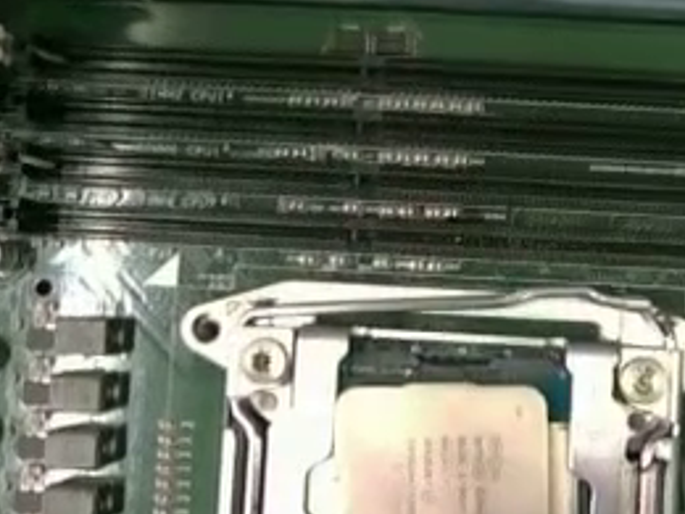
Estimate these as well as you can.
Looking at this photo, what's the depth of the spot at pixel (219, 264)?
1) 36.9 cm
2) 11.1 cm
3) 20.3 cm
3

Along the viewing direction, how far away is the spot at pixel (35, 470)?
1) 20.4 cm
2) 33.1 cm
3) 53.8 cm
1

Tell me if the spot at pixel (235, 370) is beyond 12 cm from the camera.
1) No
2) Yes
2

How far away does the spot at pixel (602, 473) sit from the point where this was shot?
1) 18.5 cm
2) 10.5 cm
1

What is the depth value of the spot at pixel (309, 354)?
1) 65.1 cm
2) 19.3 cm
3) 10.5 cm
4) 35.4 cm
2

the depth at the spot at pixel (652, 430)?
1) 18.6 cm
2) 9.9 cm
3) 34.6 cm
1

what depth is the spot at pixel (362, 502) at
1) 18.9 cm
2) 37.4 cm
1

